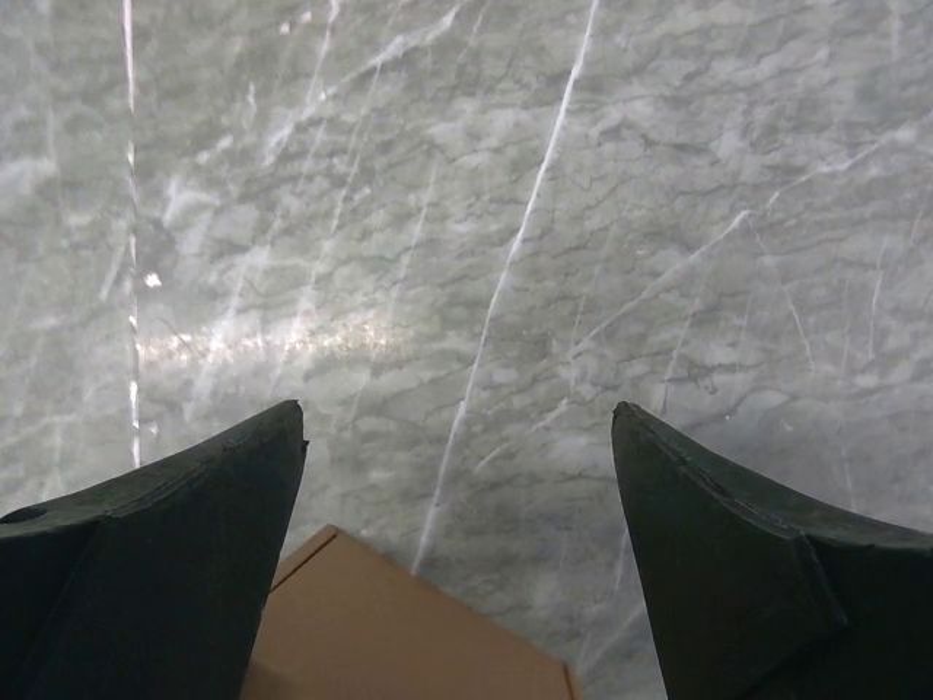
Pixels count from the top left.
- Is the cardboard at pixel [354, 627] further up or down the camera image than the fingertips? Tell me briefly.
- The cardboard at pixel [354, 627] is further down in the camera image.
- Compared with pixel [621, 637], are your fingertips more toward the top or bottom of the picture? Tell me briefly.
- The fingertips are closer to the top edge than pixel [621, 637].
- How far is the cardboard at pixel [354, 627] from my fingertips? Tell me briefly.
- About 0.079 m.
